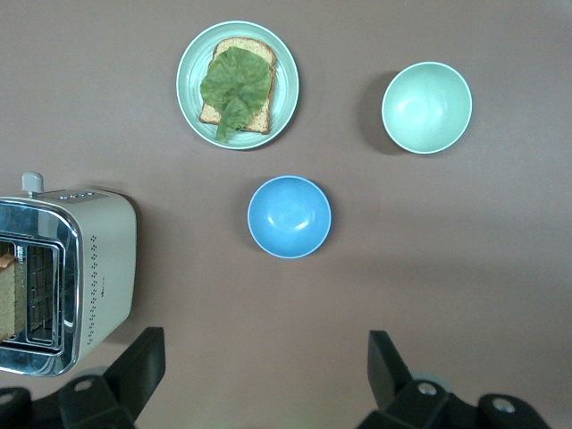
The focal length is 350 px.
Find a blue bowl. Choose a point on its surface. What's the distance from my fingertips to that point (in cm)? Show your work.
Where the fingertips would meet: pixel (267, 349), depth ≈ 16.4 cm
Blue bowl: pixel (289, 207), depth ≈ 60.2 cm
Ahead = object depth − fingertip depth = 60.2 − 16.4 = 43.8 cm
Right of the fingertips ≈ 1.1 cm
Down from the fingertips ≈ -8.0 cm
Distance = √(ahead² + right² + down²) = √(43.8² + 1.1² + (-8.0)²) = 44.5 cm
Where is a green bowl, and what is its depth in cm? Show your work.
Position in the image: (427, 102)
Opposite edges: (426, 62), (426, 153)
Apparent size = 153 − 62 = 91 px
Actual size ≈ 13.5 cm
Distance from the camera = focal length × actual size / apparent size = 350 × 13.5 / 91 = 51.9 cm
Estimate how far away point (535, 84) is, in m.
0.559
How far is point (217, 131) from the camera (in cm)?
56.6
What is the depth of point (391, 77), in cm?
56.7
